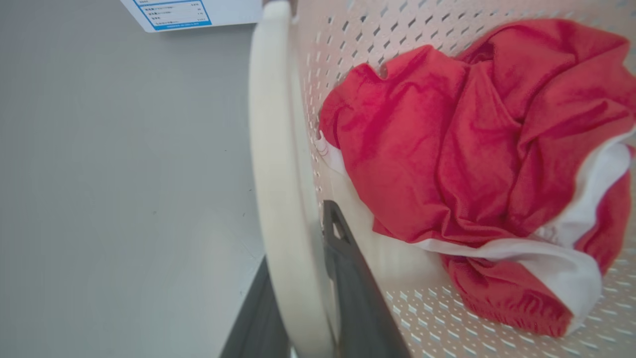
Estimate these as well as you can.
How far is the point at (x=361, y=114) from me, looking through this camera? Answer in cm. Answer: 19.3 centimeters
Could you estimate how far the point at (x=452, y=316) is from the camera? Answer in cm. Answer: 16.4 centimeters
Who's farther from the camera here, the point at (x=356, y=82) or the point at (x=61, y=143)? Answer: the point at (x=61, y=143)
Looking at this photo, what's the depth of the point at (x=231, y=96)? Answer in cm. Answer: 24.5 centimeters
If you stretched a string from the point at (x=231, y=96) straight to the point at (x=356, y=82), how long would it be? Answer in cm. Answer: 13.0 centimeters
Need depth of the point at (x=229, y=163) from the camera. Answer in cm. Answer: 24.5 centimeters
